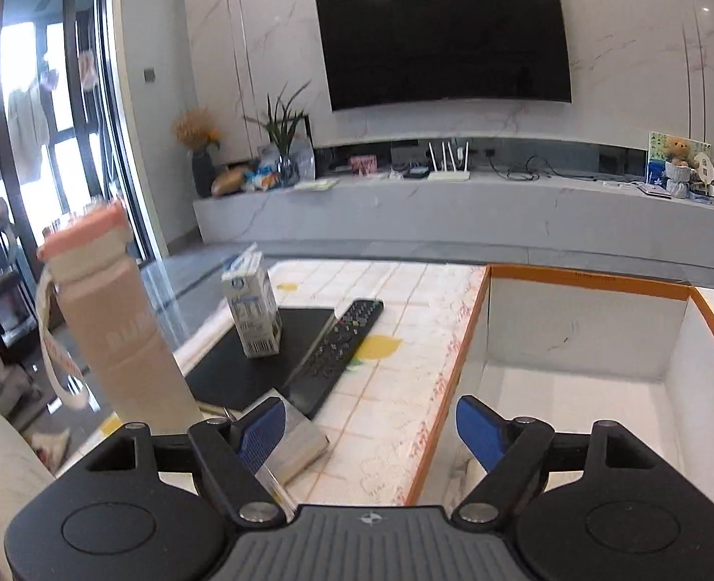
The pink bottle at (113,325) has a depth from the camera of 263 mm.
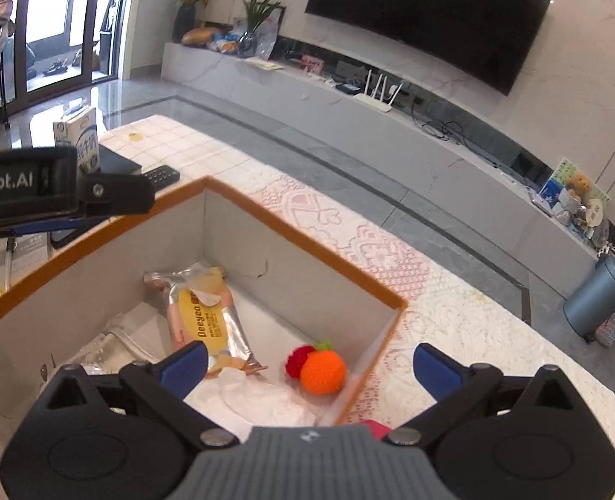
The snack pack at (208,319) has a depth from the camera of 267 mm.
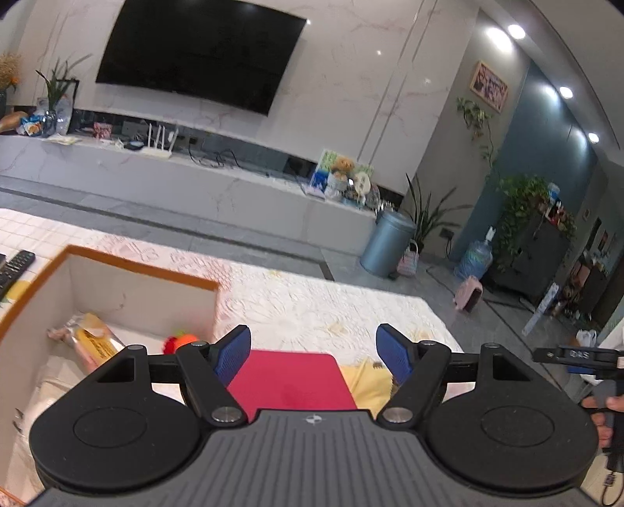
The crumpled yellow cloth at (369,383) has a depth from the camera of 377 mm.
